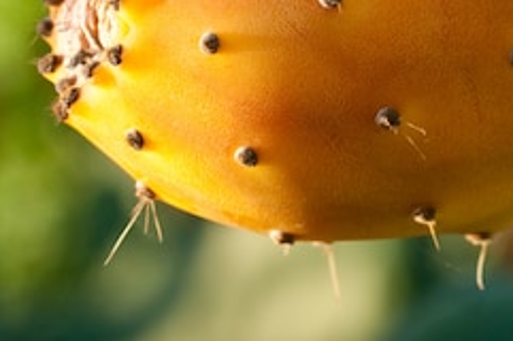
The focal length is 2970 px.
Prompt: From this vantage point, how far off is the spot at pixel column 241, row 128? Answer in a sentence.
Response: The spot at pixel column 241, row 128 has a depth from the camera of 33.7 cm.

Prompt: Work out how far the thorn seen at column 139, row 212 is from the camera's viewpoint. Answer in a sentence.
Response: Measured from the camera, the thorn seen at column 139, row 212 is 35.5 cm away.

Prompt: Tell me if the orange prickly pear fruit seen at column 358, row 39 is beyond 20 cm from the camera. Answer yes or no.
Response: Yes

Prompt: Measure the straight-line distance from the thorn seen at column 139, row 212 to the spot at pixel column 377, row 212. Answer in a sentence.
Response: The thorn seen at column 139, row 212 and the spot at pixel column 377, row 212 are 3.0 cm apart.

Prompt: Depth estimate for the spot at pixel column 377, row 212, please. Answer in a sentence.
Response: The distance between the lens and the spot at pixel column 377, row 212 is 34.6 cm.

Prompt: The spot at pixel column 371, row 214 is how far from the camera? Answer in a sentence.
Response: The picture puts the spot at pixel column 371, row 214 at a depth of 34.6 cm.

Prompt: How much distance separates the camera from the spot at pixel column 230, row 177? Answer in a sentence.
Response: The spot at pixel column 230, row 177 sits 34.0 cm from the camera.

